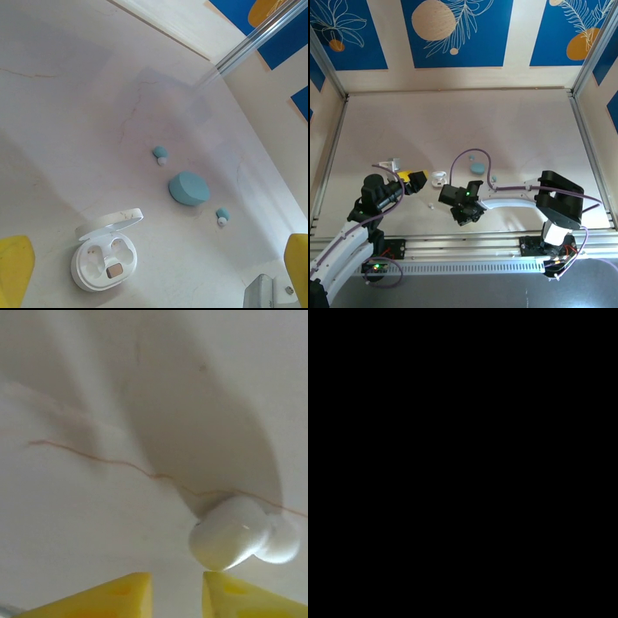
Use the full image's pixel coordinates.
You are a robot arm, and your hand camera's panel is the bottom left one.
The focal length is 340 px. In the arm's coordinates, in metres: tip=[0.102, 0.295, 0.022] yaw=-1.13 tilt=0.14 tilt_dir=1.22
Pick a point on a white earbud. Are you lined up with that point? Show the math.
White earbud: at (242, 535)
Going straight down, the gripper lands at: (180, 566)
Gap right in the picture: about 0.016 m
Gap up in the picture: about 0.017 m
Picture right, in the arm's axes = (cos(yaw), sin(yaw)) = (cos(-1.13), sin(-1.13)) = (0.427, -0.904)
Picture up, in the arm's axes = (-sin(yaw), cos(yaw)) = (0.904, 0.427)
Move = gap right * picture right + gap up * picture up = 0.016 * (0.427, -0.904) + 0.017 * (0.904, 0.427) = (0.022, -0.007) m
Goal = tip + move = (0.102, 0.295) + (0.022, -0.007) = (0.124, 0.288) m
Distance to move = sqrt(0.022^2 + (-0.007)^2) = 0.023 m
Lined up (within 0.02 m)? 0.023 >= 0.02, so no
